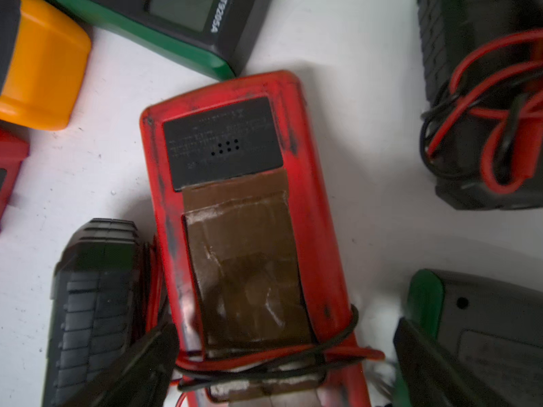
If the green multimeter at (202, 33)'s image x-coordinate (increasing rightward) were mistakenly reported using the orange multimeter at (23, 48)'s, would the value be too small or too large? too small
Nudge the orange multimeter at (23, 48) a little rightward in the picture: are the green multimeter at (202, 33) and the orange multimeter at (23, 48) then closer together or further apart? closer together
